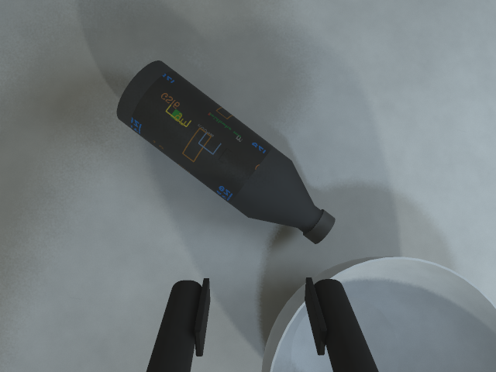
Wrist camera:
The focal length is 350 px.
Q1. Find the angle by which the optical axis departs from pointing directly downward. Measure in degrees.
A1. about 11°

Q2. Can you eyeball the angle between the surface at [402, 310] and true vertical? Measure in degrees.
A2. about 42°

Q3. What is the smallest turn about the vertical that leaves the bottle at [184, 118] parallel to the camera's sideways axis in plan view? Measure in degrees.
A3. about 37°

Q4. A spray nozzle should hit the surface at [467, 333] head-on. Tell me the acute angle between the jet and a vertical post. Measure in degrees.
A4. about 74°

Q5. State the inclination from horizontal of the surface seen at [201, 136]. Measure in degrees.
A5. about 12°

